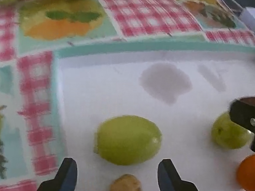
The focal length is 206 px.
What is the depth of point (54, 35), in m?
0.217
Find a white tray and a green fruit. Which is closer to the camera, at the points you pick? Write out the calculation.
White tray: at (112, 81), depth ≈ 20.2 cm
Green fruit: at (128, 140), depth ≈ 14.4 cm
Compare the depths: 14.4 < 20.2
Answer: green fruit
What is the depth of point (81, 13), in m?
0.241
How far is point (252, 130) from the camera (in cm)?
12.5
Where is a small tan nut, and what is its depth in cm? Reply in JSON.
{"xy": [125, 190], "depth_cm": 14.3}
